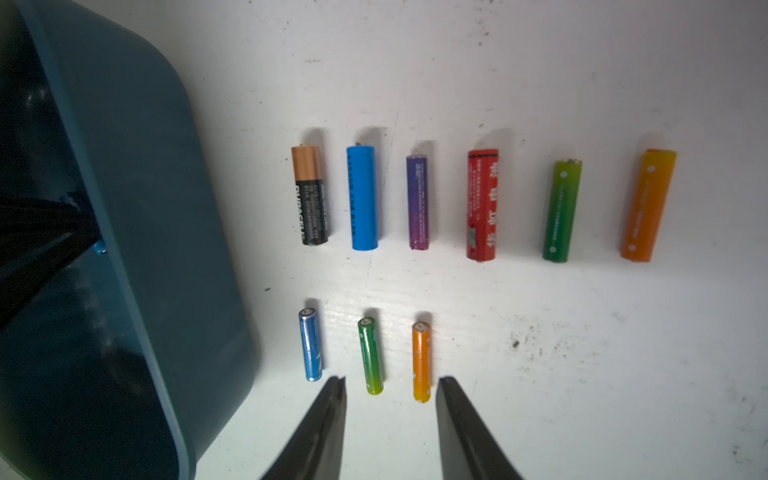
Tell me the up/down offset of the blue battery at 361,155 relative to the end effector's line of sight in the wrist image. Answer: Jog 6.4 cm up.
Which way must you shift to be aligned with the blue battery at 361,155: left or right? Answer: left
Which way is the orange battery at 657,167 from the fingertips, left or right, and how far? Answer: Roughly 10.9 cm right.
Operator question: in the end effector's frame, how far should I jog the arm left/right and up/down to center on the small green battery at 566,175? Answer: You'd move 7.7 cm right and 5.9 cm up.
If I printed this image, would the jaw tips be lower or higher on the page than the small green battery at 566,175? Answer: The jaw tips are lower in the image.
